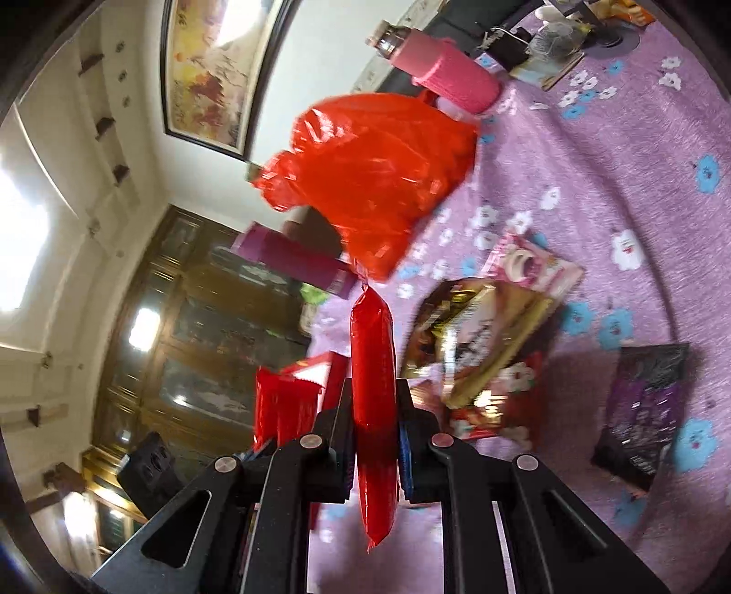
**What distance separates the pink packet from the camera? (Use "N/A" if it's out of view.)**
roughly 0.15 metres

